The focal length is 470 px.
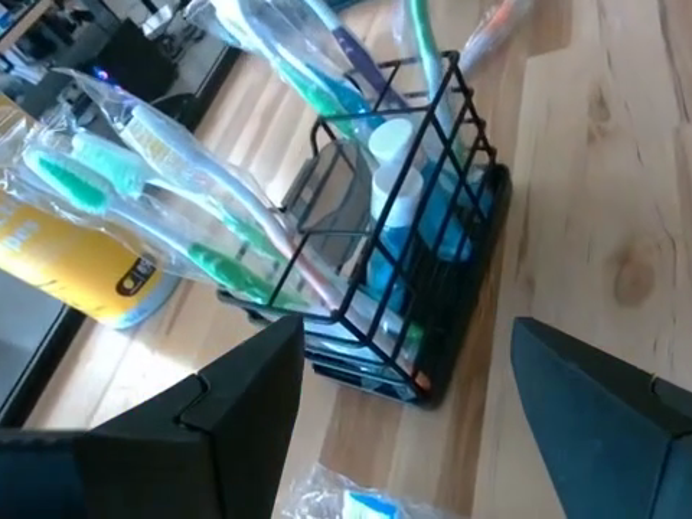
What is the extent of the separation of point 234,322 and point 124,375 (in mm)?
112

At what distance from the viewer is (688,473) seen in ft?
0.175

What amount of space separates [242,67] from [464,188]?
49.9 cm

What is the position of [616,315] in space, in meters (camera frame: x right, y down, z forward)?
(0.129, 0.026, 0.216)

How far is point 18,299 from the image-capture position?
2.647 meters

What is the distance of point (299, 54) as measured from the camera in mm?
236

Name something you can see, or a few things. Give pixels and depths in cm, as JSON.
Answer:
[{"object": "blue bottle", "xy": [407, 216], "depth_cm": 20.9}, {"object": "caddy", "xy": [404, 260], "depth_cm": 21.3}]

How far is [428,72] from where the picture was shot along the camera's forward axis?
222 mm

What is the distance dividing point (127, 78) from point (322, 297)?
3651mm

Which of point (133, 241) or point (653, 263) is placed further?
point (653, 263)

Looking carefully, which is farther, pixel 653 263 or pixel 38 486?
pixel 653 263

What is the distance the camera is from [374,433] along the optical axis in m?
0.246

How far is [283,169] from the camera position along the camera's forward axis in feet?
1.451

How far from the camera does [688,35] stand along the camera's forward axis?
0.939ft

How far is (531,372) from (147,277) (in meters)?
0.369

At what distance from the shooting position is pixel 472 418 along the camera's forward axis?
0.224 m

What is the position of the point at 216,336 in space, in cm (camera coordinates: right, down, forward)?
(-9.7, 5.8, 35.6)
